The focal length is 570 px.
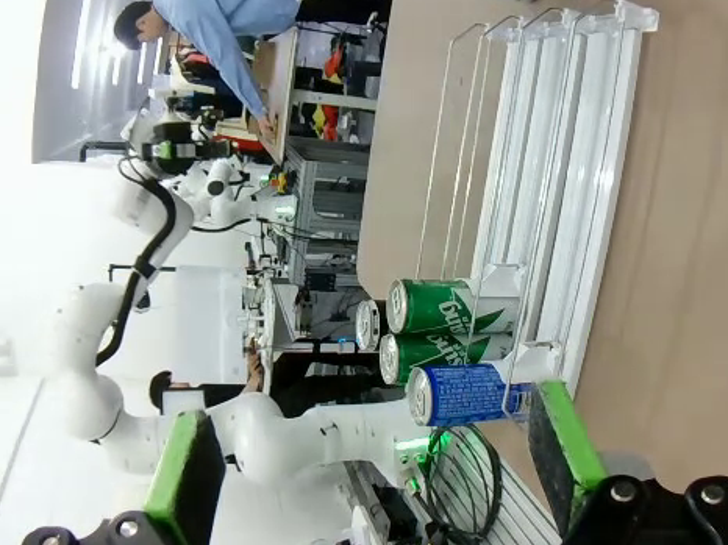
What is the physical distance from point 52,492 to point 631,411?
3362mm

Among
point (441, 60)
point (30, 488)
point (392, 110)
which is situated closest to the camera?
point (441, 60)

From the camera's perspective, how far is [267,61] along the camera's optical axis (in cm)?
274.0

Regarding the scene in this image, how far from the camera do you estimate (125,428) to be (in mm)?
997

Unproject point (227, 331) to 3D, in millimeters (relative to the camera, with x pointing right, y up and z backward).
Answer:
(-718, -312, -2929)

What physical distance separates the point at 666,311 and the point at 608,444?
13.2 centimetres

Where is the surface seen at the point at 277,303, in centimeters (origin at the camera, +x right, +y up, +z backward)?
(-45.1, -16.3, -294.1)

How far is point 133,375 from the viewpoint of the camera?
3.64 meters

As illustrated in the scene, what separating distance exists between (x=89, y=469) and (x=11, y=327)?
1.44 m

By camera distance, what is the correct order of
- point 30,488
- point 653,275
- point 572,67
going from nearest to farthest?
point 653,275 < point 572,67 < point 30,488

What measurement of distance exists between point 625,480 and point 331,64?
4034mm

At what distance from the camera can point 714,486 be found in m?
0.09

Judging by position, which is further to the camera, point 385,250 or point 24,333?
point 24,333

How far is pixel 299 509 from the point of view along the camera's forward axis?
10.209 ft

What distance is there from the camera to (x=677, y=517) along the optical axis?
0.301ft

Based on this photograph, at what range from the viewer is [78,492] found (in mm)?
2861

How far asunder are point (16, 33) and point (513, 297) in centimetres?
421.5

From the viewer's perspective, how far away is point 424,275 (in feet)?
2.74

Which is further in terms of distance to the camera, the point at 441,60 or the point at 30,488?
the point at 30,488

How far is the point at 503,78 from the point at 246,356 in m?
2.56

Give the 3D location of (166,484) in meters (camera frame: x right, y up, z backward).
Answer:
(-0.044, -0.047, -0.116)

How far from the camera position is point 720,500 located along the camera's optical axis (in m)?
0.09

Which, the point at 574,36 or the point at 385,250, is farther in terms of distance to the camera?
the point at 385,250
